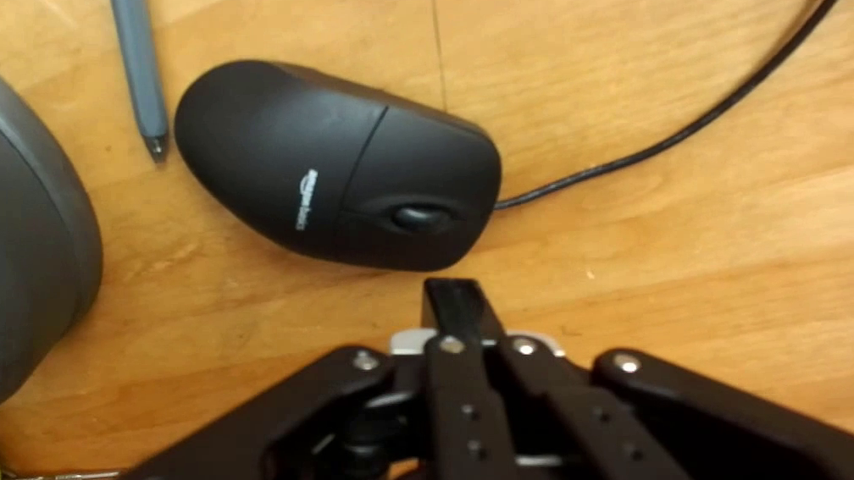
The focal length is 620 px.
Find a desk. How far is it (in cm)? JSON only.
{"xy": [679, 301], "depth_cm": 22.5}
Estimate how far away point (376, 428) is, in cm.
12.2
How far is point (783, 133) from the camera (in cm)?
18.3
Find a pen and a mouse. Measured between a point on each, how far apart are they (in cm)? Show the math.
Pen: pixel (133, 57), depth ≈ 19.3 cm
Mouse: pixel (332, 170), depth ≈ 18.2 cm
Offset across the image ≈ 7.2 cm
Depth offset = 19.3 − 18.2 = 1.1 cm
Total distance = √(offset across the image² + depth offset²) = √(7.2² + 1.1²) = 7.3 cm
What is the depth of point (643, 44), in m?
0.174
